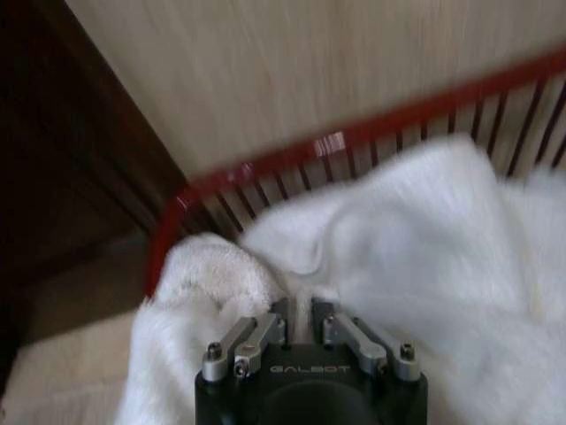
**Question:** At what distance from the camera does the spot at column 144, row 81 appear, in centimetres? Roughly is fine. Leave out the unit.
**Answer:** 22

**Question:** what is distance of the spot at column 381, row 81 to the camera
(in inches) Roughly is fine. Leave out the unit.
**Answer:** 9

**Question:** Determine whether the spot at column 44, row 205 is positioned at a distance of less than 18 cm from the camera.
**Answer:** nope

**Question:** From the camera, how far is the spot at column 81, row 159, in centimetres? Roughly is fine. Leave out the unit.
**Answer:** 36

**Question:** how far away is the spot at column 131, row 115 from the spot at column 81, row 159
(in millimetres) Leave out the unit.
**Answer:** 188

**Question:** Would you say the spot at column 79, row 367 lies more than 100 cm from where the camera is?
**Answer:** nope

